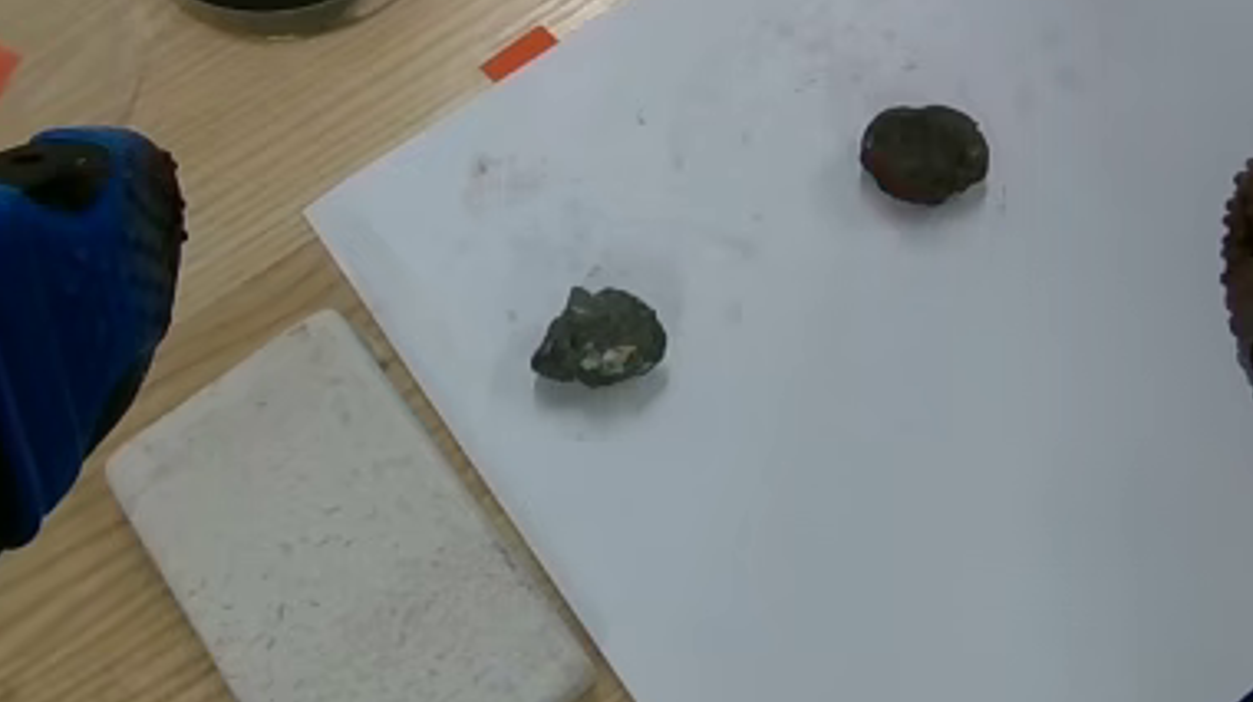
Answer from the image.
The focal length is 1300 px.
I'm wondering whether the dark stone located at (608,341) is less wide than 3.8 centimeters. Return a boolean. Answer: True
